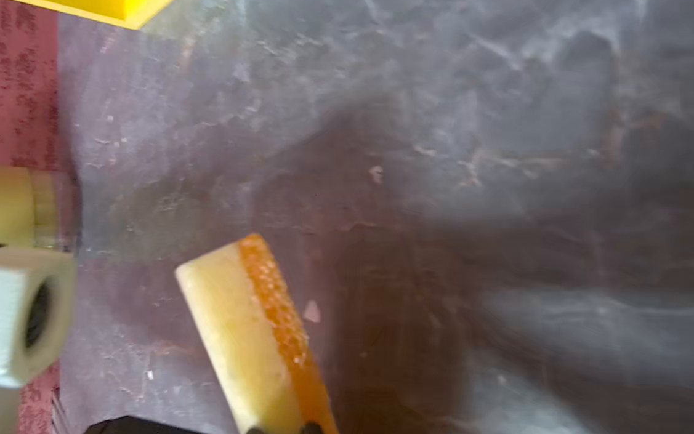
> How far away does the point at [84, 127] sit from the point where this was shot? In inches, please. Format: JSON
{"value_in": 16.0}
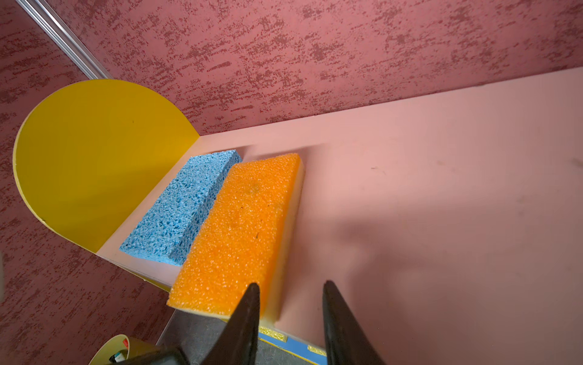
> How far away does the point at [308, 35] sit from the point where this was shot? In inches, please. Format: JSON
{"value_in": 12.2}
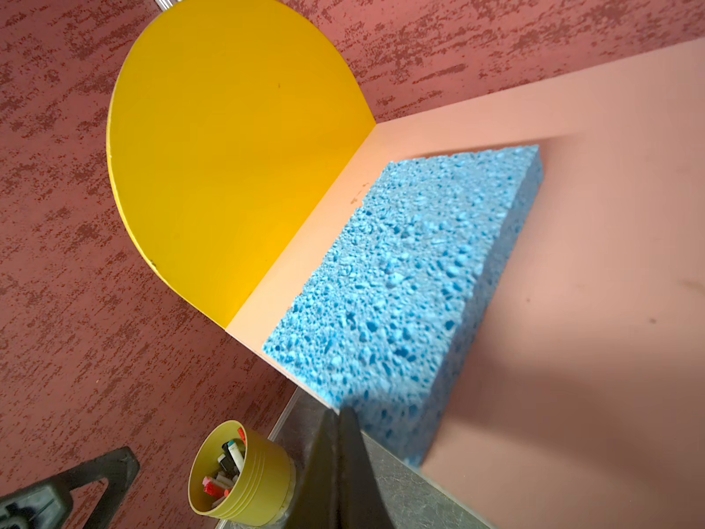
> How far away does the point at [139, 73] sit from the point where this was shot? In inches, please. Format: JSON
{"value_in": 5.4}
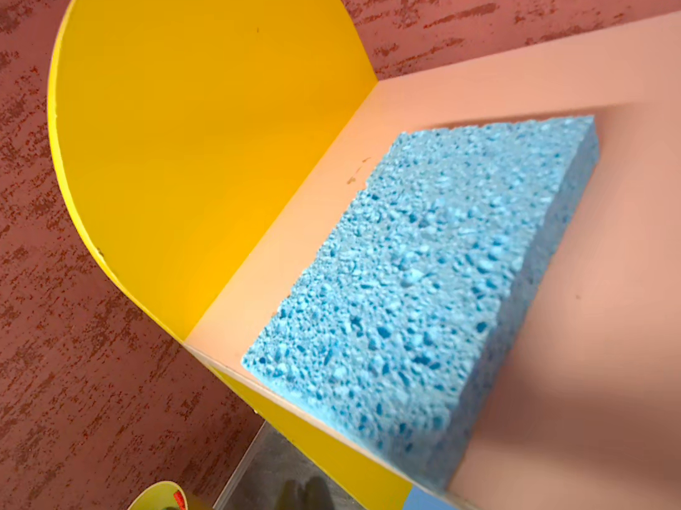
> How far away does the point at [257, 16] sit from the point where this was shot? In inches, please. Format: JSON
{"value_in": 8.3}
